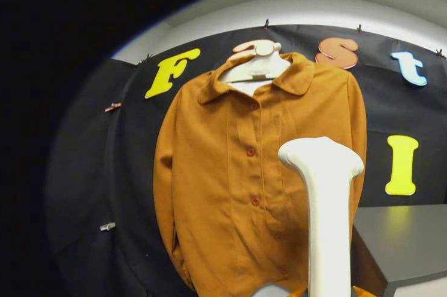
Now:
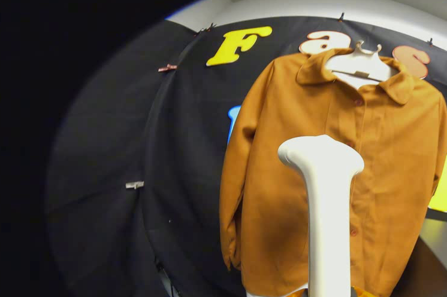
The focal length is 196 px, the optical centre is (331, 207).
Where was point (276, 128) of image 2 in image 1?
[186, 151]
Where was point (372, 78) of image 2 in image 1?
[269, 78]
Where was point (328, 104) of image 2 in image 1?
[226, 116]
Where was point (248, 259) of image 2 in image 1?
[196, 277]
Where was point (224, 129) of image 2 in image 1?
hidden
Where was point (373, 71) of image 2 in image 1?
[271, 70]
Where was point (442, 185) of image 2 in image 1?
[397, 168]
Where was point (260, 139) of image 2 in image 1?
[176, 165]
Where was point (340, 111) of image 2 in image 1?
[237, 120]
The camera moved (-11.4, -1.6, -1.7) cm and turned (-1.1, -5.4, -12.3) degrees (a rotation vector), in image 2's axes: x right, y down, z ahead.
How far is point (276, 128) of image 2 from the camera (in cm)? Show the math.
In image 1: (186, 151)
Lens distortion: too large to triangulate
Depth ~ 31.5 cm
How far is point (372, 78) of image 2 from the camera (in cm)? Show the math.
In image 1: (269, 78)
Lens distortion: too large to triangulate
Depth ~ 30.6 cm
